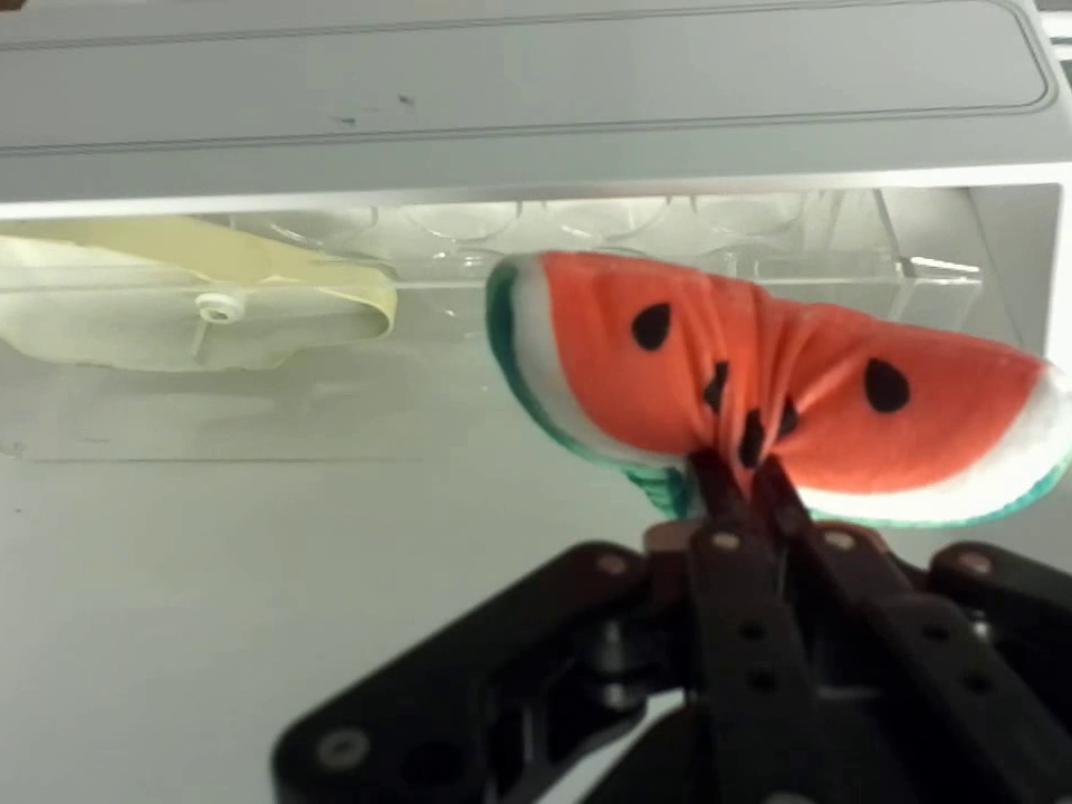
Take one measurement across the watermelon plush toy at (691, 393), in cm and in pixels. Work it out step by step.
Physical size ≈ 11.2 cm
Edge pixels: (490, 348), (1058, 476)
Apparent size = √((1058 - 490)² + (476 - 348)²) = 582 px
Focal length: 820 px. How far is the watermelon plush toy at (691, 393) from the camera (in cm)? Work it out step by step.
Distance = focal length · physical size / apparent size = 820 · 11.2 / 582 = 15.8 cm
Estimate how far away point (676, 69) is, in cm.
21.3
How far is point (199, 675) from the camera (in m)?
0.30
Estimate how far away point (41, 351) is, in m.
0.32
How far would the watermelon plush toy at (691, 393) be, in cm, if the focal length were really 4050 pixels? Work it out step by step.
Distance = focal length · physical size / apparent size = 4050 · 11.2 / 582 = 77.9 cm
